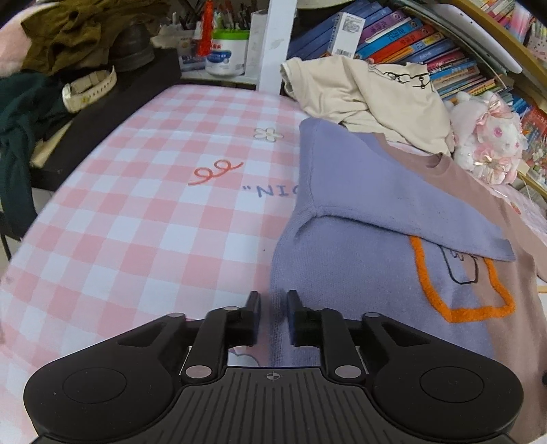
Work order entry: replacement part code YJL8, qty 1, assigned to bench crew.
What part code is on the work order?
The part code is YJL8.

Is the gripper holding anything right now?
No, the black gripper jaws look empty.

How much distance separates the camera from point column 372, row 289? Tell me briefly.
That's 17.8 centimetres.

From the spot at column 136, row 222, how far is the sweater at column 359, row 273? Tell me briefly.
approx 18.9 centimetres

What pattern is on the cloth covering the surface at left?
pink and white checks

Is it point column 198, row 41 or the spot at column 136, row 222 that's farther from the camera? Tell me briefly.
The more distant is point column 198, row 41.

Is point column 219, row 118 nearer to the camera than the sweater at column 359, row 273, or the other way round? Use a full sentence.
The sweater at column 359, row 273 is closer to the camera.

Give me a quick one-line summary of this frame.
A black gripper is over a pink and white checked cloth with clothing laid out on it, and books and other items sit along the back.

